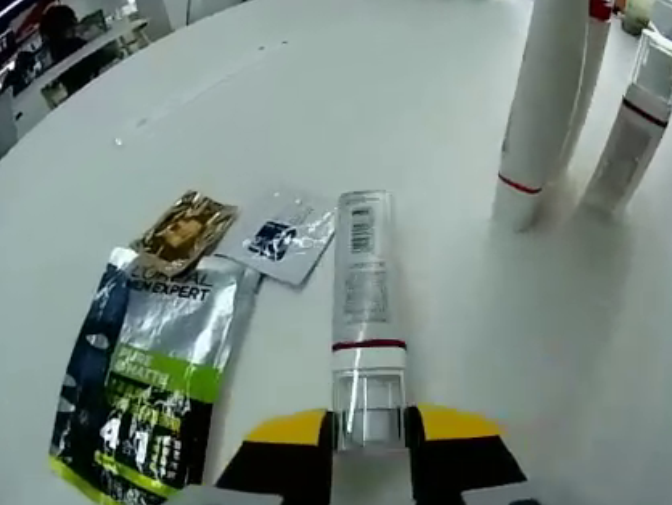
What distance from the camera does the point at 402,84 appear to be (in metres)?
0.293

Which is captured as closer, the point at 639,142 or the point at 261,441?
the point at 261,441

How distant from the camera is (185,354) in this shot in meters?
0.156

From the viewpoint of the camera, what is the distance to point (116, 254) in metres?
0.205

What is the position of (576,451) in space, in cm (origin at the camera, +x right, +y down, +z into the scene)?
(10.3, 8.8, 10.1)

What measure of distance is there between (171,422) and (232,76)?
38.4 centimetres

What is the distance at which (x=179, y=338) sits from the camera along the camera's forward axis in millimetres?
162

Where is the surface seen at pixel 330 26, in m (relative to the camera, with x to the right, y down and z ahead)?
(-0.015, -0.358, 0.454)

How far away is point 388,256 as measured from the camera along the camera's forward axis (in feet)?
0.483

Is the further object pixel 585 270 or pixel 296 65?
pixel 296 65

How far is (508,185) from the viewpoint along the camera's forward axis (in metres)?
0.154

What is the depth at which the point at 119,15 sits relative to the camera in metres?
3.219

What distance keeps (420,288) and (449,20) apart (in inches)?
19.80

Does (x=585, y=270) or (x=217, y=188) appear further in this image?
(x=217, y=188)

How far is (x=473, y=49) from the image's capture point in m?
0.346

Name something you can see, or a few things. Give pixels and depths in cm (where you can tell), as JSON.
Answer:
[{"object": "red-collared bottle", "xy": [592, 21]}, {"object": "small white sachet", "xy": [277, 232], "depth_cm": 19.7}, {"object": "slim white tube", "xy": [362, 296], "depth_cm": 13.5}, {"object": "round white table", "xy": [322, 76], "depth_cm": 32.6}, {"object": "tall white tube", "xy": [544, 45], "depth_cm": 9.1}, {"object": "small pump bottle", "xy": [629, 127], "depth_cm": 11.5}]

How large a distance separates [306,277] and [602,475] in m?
0.180

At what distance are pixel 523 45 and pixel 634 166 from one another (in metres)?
0.355
